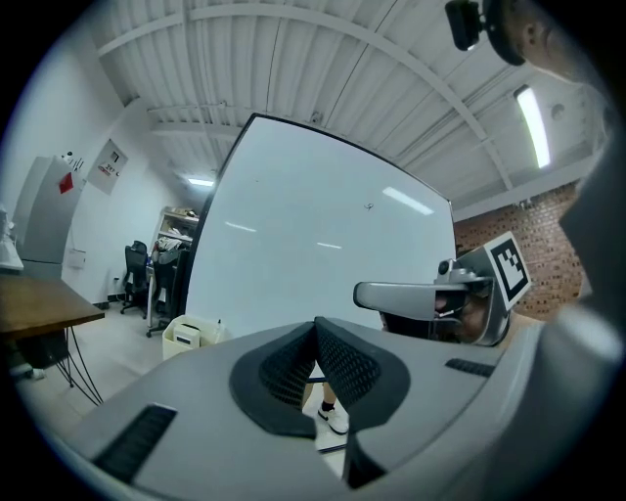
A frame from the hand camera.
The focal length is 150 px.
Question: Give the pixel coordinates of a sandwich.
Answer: can't see any sandwich

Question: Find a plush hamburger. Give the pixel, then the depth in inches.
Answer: plush hamburger not found

Question: Is distance camera to the board at (292, 263) smaller than 6 inches?
Answer: no

